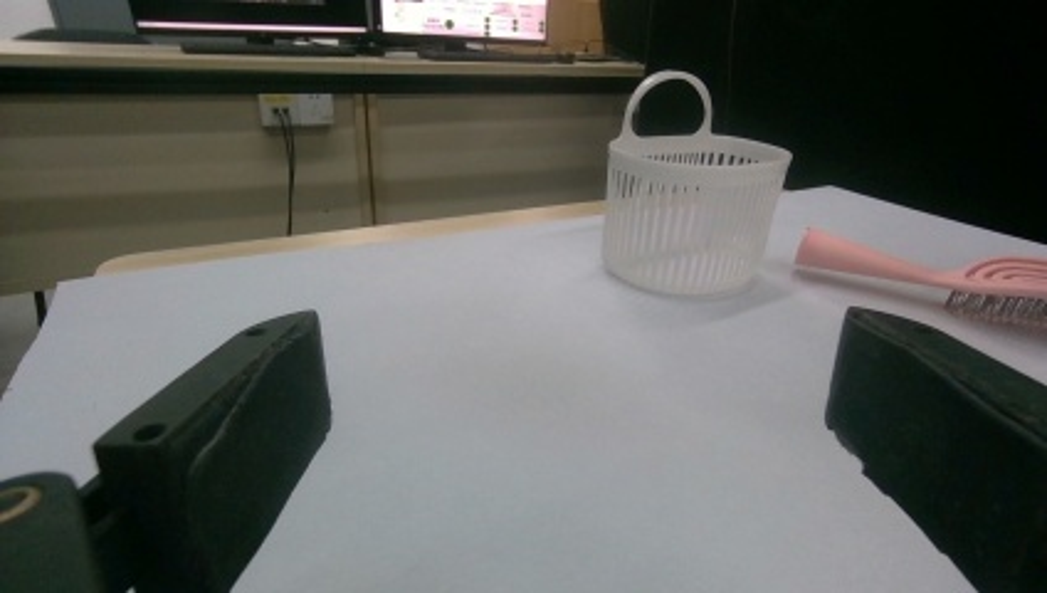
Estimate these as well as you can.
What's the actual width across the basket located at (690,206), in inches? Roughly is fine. 5 inches
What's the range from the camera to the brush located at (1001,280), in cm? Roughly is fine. 35 centimeters
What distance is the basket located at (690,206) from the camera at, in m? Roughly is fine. 0.34 meters
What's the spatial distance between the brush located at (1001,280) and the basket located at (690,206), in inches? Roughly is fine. 9 inches
